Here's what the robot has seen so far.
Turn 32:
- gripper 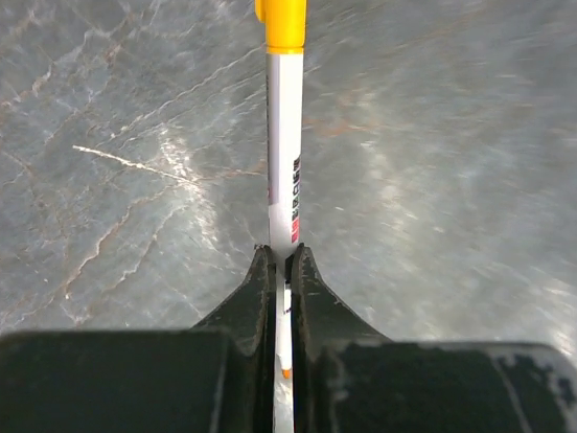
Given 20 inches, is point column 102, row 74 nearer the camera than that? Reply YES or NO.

YES

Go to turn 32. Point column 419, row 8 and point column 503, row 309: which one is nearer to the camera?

point column 419, row 8

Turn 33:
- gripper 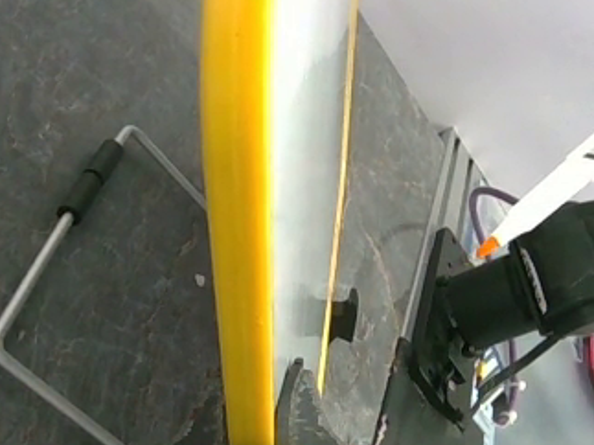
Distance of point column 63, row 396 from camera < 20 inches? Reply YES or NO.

YES

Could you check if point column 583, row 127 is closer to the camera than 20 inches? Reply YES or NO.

NO

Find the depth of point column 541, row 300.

~19.7 inches

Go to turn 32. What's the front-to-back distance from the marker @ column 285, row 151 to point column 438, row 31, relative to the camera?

~3.3 inches

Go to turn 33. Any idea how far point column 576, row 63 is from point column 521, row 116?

~3.0 inches

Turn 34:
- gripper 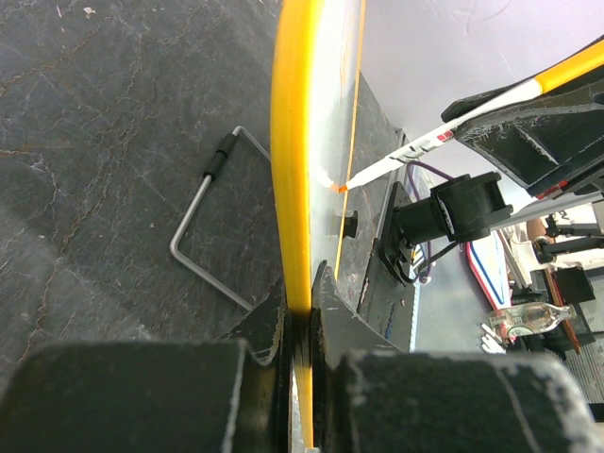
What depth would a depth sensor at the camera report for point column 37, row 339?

~6.7 inches

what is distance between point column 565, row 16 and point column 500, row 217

~16.0 inches

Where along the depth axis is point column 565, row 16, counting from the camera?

~23.8 inches

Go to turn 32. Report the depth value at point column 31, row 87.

~7.8 inches

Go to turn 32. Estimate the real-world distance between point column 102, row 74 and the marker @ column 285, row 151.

~5.1 inches

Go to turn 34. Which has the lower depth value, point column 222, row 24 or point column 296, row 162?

point column 296, row 162

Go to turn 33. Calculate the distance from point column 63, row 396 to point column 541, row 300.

~13.8 inches

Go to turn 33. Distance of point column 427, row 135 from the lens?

~29.8 inches

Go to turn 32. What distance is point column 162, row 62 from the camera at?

~7.8 inches

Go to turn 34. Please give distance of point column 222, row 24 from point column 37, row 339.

~13.2 inches

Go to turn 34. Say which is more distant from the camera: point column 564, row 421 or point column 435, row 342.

point column 435, row 342

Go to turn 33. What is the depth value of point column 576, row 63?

~30.2 inches

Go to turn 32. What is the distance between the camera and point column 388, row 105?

~8.5 inches

